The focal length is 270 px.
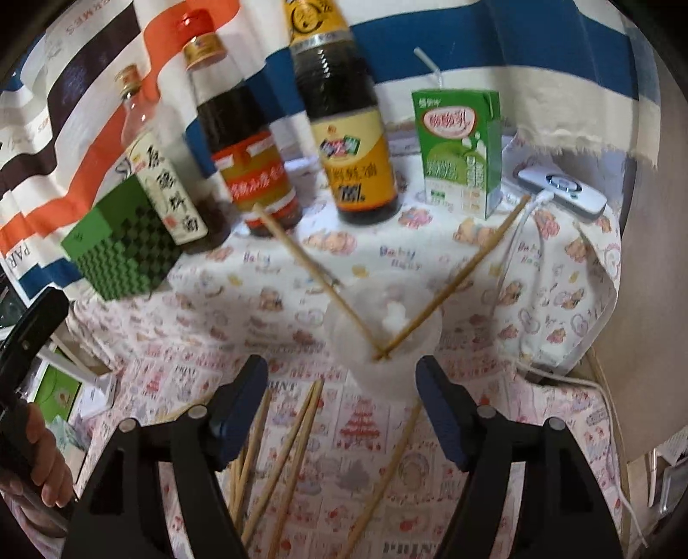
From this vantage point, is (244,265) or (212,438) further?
(244,265)

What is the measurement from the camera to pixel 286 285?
26.4 cm

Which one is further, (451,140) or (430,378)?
(451,140)

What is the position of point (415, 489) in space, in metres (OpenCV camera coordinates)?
(0.065, 0.175, 0.176)

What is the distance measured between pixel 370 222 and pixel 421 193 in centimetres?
7.0

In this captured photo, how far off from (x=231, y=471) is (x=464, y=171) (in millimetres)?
366

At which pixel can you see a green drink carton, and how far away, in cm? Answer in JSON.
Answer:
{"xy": [462, 151], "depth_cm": 16.9}

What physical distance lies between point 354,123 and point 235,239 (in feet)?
0.605

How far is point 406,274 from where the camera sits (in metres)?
0.233

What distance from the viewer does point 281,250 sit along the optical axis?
0.777 feet

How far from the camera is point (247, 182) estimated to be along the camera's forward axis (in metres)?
0.213

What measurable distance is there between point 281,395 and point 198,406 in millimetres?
231

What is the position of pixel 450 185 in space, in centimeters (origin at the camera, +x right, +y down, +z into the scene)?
(9.3, -9.0, 19.9)

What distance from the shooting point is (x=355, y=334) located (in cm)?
21.5

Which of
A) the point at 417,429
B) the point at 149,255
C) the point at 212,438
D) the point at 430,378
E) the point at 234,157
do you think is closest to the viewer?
the point at 212,438

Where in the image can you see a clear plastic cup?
[383, 340]

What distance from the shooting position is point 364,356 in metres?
0.194

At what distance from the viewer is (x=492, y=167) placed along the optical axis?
0.166m

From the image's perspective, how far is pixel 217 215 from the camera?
0.274 meters
